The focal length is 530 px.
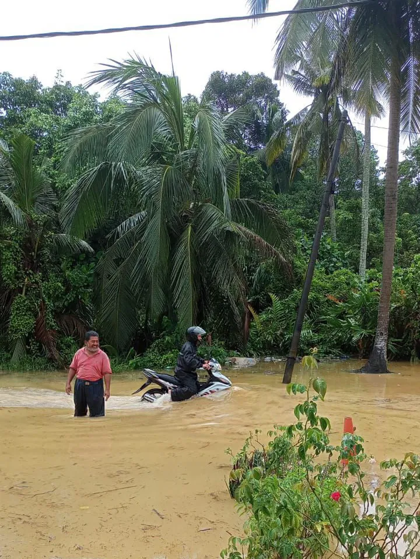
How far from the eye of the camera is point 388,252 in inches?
468

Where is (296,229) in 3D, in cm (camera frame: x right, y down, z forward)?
(367, -211, 2250)

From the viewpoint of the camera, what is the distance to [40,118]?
63.2 feet

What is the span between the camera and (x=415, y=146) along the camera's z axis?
1050 inches

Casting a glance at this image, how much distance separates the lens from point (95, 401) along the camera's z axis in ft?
24.4

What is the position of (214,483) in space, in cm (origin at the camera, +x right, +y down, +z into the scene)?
(5, 189, 489)

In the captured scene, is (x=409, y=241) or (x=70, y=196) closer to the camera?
(x=70, y=196)

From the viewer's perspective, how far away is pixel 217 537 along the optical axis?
3861 millimetres

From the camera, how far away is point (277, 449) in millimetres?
3957

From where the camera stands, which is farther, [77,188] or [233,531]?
[77,188]

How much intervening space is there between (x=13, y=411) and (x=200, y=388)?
2973 mm

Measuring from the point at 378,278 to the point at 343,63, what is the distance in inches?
323

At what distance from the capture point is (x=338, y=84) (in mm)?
12383

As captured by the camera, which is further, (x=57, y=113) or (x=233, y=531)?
(x=57, y=113)

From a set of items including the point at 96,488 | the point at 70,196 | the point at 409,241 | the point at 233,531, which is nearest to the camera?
the point at 233,531

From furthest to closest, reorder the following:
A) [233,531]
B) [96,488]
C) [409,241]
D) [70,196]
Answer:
[409,241]
[70,196]
[96,488]
[233,531]

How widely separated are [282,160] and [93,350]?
2697 cm

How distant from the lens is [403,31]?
1129cm

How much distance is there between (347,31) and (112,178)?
6.31m

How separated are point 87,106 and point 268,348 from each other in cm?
1012

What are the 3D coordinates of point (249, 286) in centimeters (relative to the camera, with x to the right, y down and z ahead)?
(133, 24, 1780)

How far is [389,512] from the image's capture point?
254 cm

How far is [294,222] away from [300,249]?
434 centimetres
